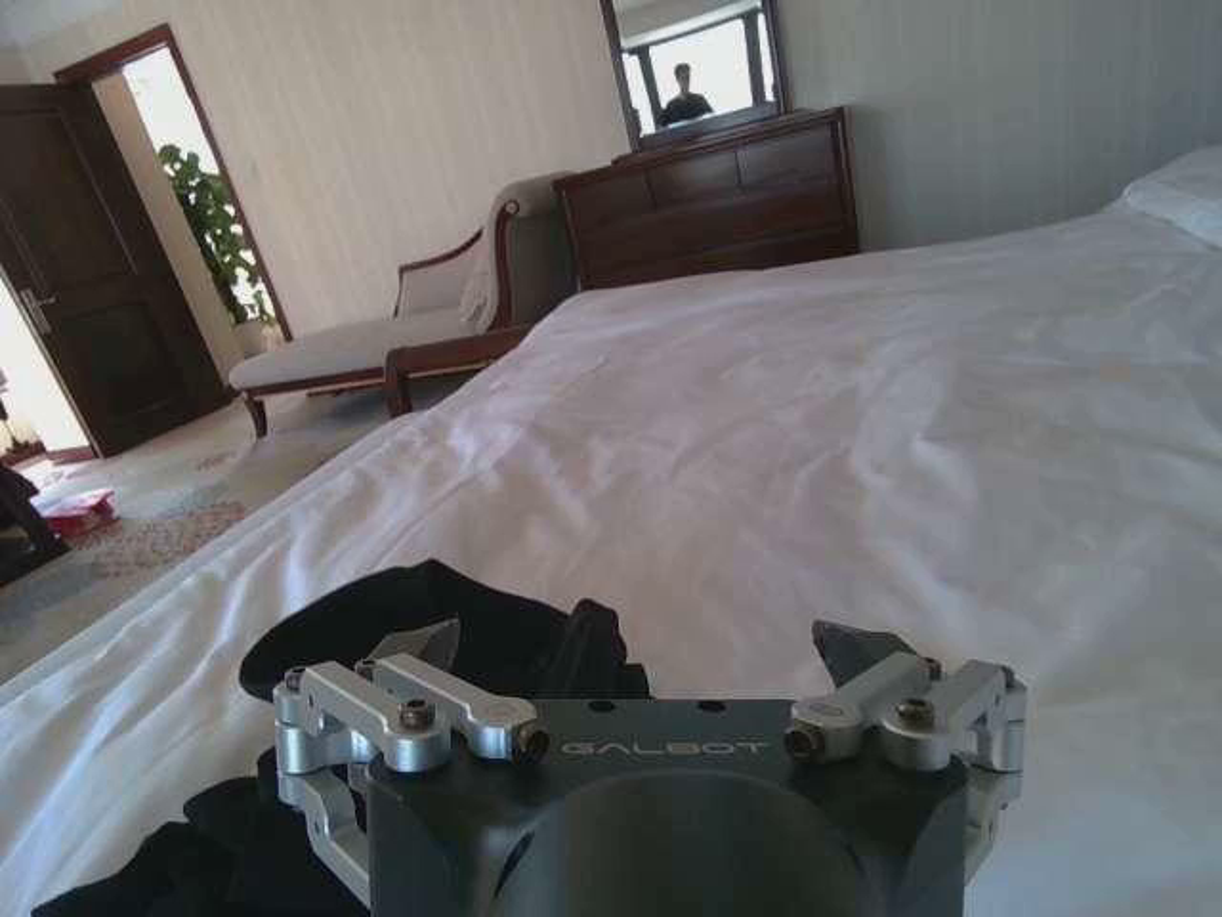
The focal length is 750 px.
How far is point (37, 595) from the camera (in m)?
2.585
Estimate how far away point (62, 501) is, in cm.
340.8
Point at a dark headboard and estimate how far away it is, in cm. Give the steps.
Position in the image: (757, 195)
Edges: (567, 222), (851, 179)
Size in pixels = sqrt((851 - 567)^2 + (222 - 179)^2) = 287 px
Physical size ≈ 112.7 cm
Depth = focal length * physical size / size in pixels = 750 * 112.7 / 287 = 294.5 cm
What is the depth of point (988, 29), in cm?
278.7
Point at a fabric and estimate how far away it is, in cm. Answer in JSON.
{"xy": [1180, 191], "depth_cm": 112.5}
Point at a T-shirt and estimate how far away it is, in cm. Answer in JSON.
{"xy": [690, 106], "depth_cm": 320.6}
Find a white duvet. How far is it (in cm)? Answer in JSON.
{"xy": [951, 447], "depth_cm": 59.7}
